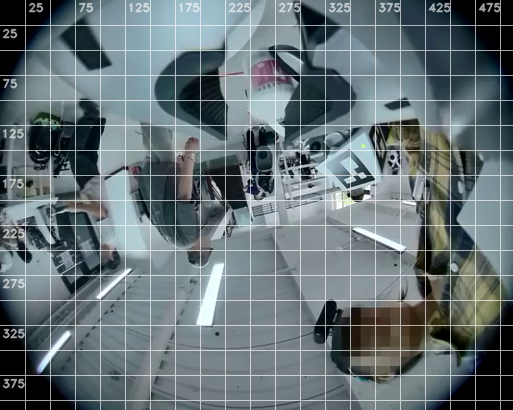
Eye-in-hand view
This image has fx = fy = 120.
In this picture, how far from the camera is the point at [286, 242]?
Roughly 3.04 meters from the viewpoint.
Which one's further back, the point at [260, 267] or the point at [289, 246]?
The point at [289, 246] is deeper.
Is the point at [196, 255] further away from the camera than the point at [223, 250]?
no
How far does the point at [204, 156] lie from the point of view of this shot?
Its depth is about 3.14 meters.
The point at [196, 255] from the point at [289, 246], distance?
I get 2.42 meters.
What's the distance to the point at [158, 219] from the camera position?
Roughly 0.68 meters from the viewpoint.
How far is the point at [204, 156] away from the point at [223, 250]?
~2.73 meters
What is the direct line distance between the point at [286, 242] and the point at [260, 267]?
Somewhere around 1.05 meters.
